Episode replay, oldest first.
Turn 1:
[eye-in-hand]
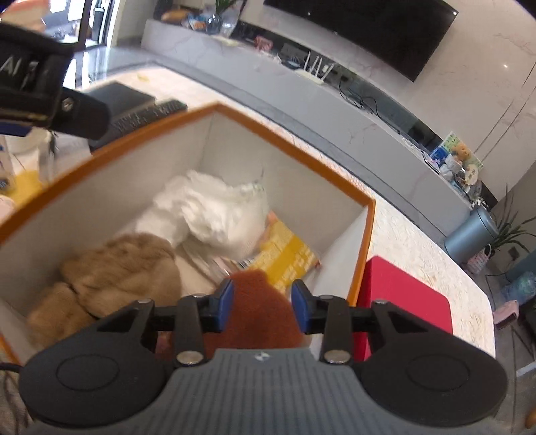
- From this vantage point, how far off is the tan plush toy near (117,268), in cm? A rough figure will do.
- 16 cm.
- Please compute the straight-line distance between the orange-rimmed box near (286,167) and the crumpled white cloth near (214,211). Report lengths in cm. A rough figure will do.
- 9 cm.
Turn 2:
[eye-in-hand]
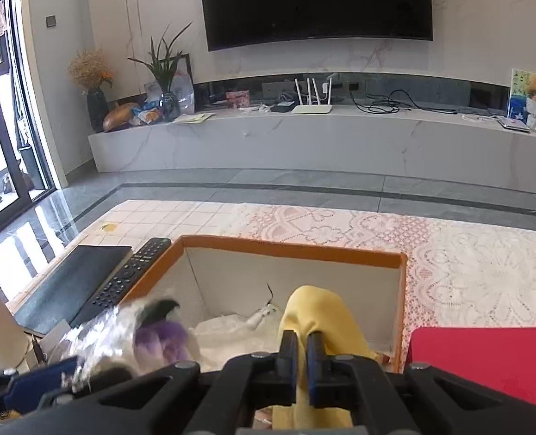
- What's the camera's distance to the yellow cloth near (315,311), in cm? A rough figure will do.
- 13 cm.
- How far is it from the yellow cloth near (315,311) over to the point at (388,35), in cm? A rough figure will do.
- 162 cm.
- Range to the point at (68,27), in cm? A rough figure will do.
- 188 cm.
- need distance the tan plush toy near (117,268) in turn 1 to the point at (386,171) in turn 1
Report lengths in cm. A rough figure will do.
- 163 cm.
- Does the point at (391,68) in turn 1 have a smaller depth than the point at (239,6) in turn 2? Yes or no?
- Yes.
